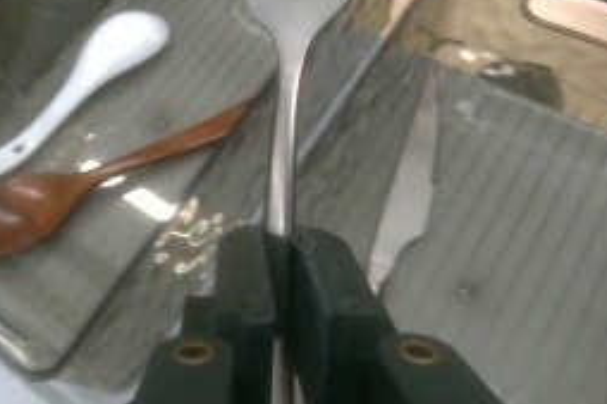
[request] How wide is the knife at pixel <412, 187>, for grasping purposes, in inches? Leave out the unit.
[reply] 0.8
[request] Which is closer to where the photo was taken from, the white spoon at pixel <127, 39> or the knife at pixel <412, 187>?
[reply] knife
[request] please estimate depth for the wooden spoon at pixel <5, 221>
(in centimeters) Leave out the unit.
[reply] 25.9
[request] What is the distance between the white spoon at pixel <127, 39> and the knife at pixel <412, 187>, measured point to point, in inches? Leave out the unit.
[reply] 7.0
